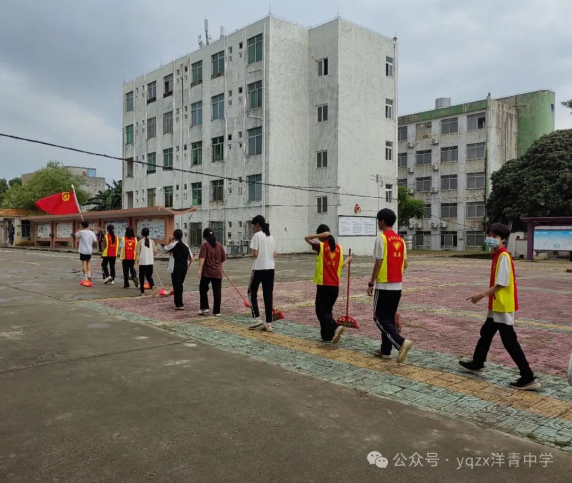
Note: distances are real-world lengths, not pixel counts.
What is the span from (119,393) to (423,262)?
23642mm

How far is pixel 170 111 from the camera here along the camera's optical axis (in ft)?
140

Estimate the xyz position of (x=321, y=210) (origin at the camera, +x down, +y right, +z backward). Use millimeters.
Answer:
(-2231, 2514, -35250)

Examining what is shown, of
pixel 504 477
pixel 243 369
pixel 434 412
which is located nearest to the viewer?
pixel 504 477

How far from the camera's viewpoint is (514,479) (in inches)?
119

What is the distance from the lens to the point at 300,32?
1393 inches

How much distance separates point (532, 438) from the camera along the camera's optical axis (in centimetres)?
361

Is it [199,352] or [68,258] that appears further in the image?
[68,258]

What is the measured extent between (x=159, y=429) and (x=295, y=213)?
3200cm

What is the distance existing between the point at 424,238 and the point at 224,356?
151ft

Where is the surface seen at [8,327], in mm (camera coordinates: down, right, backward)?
(1299, -4198, -7477)

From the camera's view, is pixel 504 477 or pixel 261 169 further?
pixel 261 169

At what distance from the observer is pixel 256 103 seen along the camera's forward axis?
3484 centimetres

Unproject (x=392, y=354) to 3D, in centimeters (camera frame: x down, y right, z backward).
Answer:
(140, 131, -608)

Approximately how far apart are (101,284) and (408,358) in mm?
10480

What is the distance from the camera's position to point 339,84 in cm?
3375

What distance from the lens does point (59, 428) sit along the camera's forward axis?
12.1ft

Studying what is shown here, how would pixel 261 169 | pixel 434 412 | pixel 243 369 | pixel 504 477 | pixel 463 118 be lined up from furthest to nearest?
pixel 463 118 → pixel 261 169 → pixel 243 369 → pixel 434 412 → pixel 504 477

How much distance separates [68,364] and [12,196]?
60.9 m

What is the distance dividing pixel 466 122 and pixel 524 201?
1431 centimetres

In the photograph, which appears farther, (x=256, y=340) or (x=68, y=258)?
(x=68, y=258)

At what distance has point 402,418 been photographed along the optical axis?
13.0ft

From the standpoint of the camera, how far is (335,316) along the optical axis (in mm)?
9047
